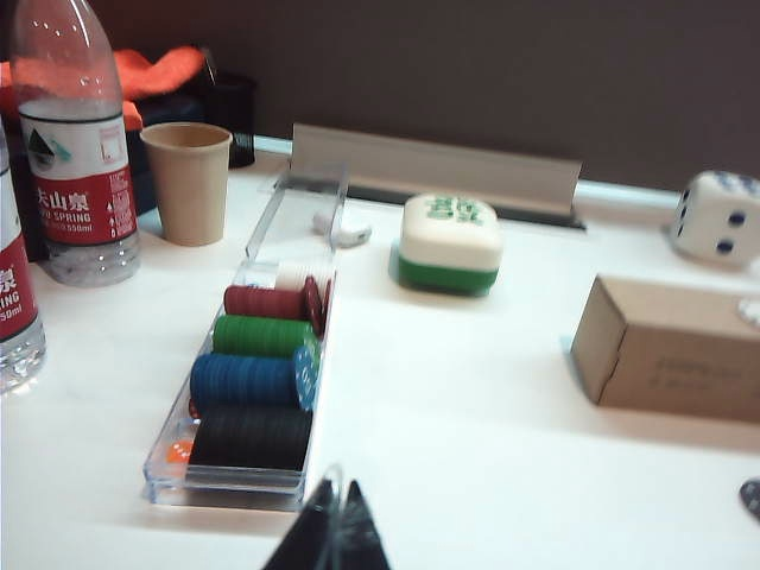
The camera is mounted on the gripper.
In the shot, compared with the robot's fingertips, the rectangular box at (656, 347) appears higher.
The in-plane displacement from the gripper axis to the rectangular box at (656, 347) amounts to 17 centimeters right and 11 centimeters down.
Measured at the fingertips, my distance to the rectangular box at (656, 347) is 29 centimeters.
